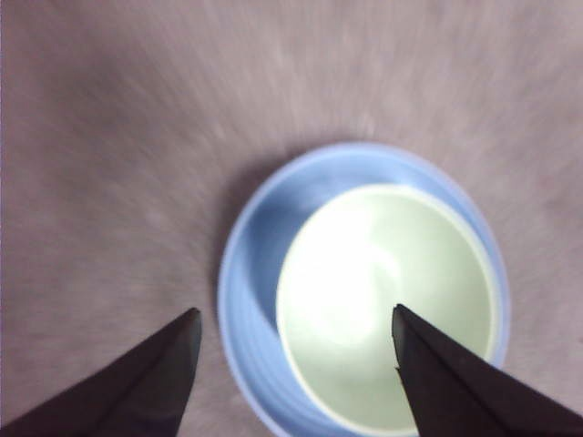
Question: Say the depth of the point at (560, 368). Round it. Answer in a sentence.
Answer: The depth of the point at (560, 368) is 33 cm.

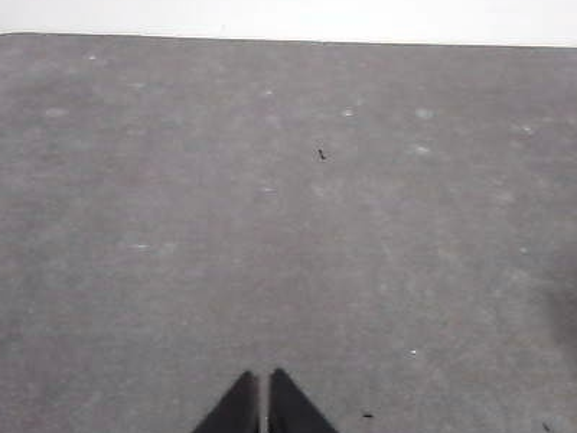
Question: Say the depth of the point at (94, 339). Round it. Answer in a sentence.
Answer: The depth of the point at (94, 339) is 30 cm.

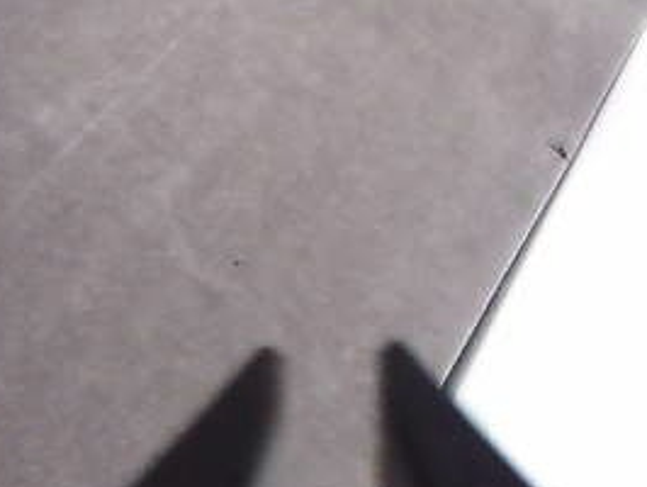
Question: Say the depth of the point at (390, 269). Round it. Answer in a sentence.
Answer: The depth of the point at (390, 269) is 38 cm.

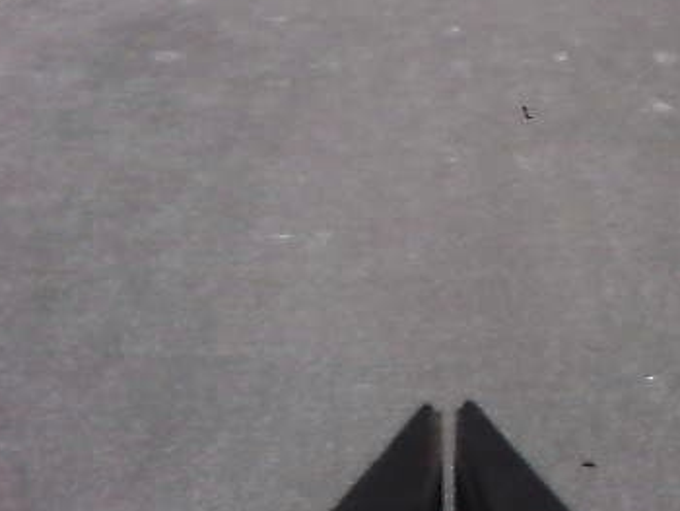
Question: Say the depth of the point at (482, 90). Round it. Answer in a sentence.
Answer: The depth of the point at (482, 90) is 49 cm.

